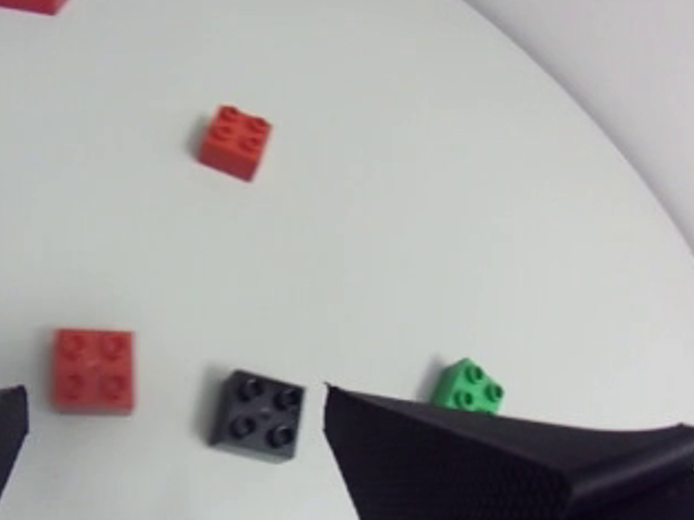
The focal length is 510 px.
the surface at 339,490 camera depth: 0.211 m
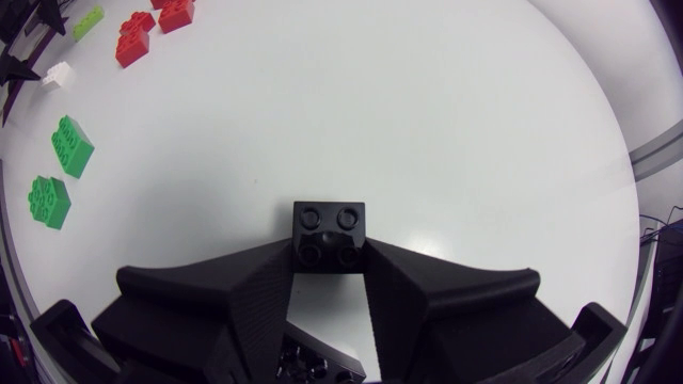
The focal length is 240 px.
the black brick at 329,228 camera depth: 0.103 m
